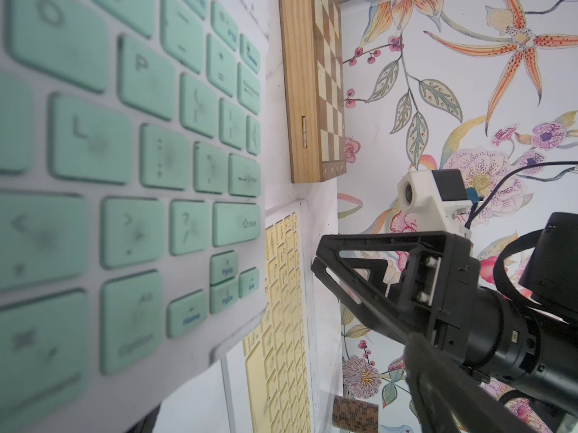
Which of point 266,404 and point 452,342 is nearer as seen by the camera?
point 452,342

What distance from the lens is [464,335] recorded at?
0.14 metres

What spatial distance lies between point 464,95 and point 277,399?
0.48 meters

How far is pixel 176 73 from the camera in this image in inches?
2.57

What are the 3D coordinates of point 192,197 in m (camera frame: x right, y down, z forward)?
(-0.028, -0.005, 0.071)

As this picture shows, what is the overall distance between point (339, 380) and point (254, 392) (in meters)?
0.34

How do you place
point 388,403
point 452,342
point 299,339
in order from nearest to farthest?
point 452,342 < point 299,339 < point 388,403

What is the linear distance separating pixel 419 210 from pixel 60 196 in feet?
0.78

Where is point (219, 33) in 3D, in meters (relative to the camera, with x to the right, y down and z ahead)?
(-0.024, -0.058, 0.081)

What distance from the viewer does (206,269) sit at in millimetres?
77

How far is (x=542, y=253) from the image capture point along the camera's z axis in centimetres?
18.0

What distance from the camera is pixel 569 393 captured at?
15.6 cm

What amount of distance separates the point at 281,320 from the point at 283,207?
0.09 meters

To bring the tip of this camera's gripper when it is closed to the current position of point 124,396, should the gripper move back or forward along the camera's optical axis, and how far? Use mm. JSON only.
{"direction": "back", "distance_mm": 38}

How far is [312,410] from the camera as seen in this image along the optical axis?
0.944 ft

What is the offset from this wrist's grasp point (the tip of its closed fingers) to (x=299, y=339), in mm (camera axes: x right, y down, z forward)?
(10, 64, 144)

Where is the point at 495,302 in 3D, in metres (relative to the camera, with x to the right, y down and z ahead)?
(0.148, 0.058, 0.175)

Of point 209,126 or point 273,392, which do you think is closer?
point 209,126

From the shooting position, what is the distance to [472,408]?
0.209 ft

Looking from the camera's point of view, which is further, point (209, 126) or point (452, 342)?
point (452, 342)

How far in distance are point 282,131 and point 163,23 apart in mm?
150

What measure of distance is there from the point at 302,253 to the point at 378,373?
16.46 inches

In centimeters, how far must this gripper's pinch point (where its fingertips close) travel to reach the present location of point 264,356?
9.1

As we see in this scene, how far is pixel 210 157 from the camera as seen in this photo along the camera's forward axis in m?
0.08

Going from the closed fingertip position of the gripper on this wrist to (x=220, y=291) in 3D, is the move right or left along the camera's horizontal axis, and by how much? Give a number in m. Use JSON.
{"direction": "left", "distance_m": 0.023}

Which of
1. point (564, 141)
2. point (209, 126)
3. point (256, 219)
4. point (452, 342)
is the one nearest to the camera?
point (209, 126)

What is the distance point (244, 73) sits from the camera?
0.311 feet
